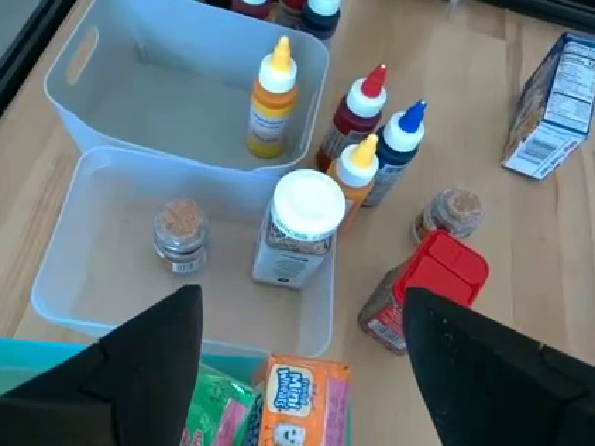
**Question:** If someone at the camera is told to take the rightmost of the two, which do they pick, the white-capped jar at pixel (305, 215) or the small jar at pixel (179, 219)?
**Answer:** The white-capped jar.

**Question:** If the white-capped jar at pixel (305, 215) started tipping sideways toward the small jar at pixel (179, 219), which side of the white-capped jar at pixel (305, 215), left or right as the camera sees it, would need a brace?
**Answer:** Left.

